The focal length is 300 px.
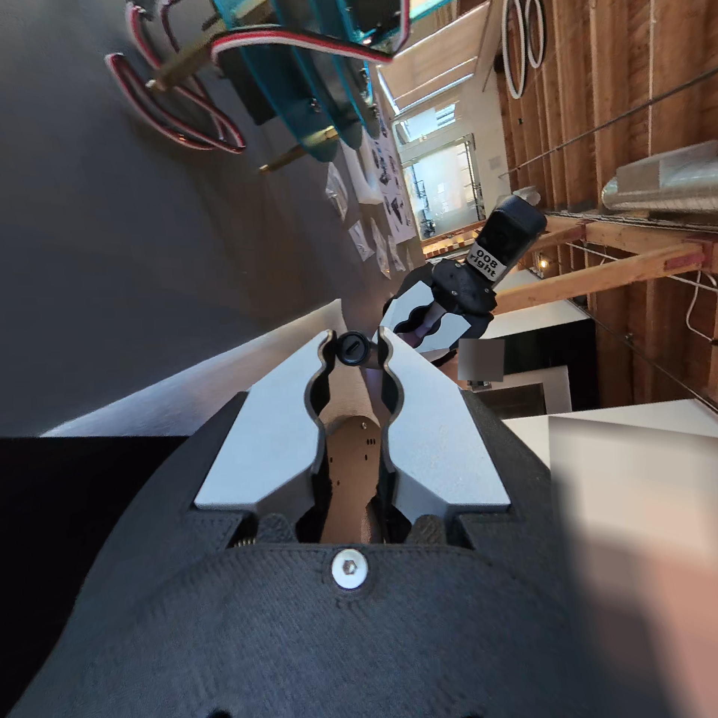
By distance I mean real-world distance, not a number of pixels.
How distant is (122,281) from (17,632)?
0.087 metres

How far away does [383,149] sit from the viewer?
0.613 m

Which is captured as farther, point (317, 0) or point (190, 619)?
point (317, 0)

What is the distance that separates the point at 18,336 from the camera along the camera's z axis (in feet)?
0.235

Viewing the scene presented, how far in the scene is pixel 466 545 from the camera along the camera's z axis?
5.8 cm

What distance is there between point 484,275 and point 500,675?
0.328 m

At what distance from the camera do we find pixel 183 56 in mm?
111

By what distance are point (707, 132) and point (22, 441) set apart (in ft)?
15.289

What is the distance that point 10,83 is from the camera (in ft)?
0.264

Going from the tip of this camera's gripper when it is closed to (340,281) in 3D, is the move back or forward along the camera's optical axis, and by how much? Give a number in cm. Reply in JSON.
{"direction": "forward", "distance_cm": 12.1}

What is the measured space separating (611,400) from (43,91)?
6.367 metres

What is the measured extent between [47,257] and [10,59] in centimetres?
5.5

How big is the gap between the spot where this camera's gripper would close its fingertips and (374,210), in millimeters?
382

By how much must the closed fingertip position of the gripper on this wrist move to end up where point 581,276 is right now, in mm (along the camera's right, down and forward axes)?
(1895, -685, 2415)

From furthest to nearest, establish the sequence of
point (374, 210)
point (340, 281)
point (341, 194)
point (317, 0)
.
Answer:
point (374, 210)
point (341, 194)
point (340, 281)
point (317, 0)

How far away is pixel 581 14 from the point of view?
161.83 inches

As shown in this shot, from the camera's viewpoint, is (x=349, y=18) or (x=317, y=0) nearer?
(x=317, y=0)

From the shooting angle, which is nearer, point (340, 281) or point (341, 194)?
point (340, 281)

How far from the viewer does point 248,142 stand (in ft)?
0.596

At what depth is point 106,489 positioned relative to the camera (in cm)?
7.6

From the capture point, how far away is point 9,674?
0.185ft

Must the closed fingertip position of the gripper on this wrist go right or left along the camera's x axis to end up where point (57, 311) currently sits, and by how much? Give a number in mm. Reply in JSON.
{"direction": "left", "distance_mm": 79}

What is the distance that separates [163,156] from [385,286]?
0.330 metres

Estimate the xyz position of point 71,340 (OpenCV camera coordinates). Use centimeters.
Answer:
(-7.7, -0.5, 8.1)

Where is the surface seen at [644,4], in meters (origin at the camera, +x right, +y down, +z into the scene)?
(2.929, -3.639, 3.094)

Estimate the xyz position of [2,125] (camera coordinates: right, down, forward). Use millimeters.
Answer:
(-91, -60, 77)

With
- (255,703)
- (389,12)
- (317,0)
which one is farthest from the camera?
(389,12)
